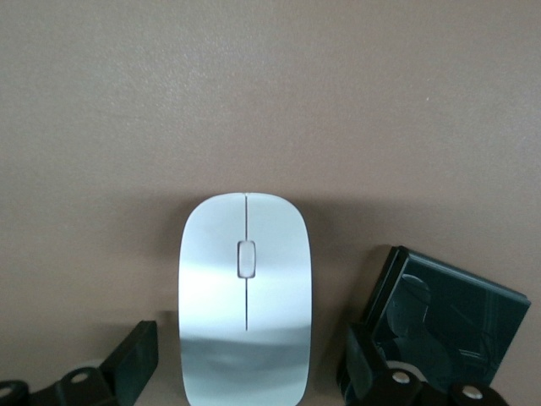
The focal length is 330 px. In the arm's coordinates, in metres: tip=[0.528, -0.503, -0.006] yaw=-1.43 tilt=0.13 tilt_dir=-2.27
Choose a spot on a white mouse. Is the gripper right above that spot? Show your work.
White mouse: at (246, 296)
Where the gripper would land: (252, 330)
Error right in the image ≈ -0.002 m
Error up in the image ≈ 0.027 m
Image right, in the arm's axes = (cos(yaw), sin(yaw)) = (cos(-1.43), sin(-1.43)) = (0.140, -0.990)
Image up, in the arm's axes = (-sin(yaw), cos(yaw)) = (0.990, 0.140)
Move = error right × image right + error up × image up = -0.002 × (0.140, -0.990) + 0.027 × (0.990, 0.140) = (0.026, 0.006) m
New position = tip + move = (0.528, -0.503) + (0.026, 0.006) = (0.554, -0.497) m
Length of the move = √(0.026² + 0.006²) = 0.027 m
Lined up (within 0.02 m)? 0.027 ≥ 0.02, so no
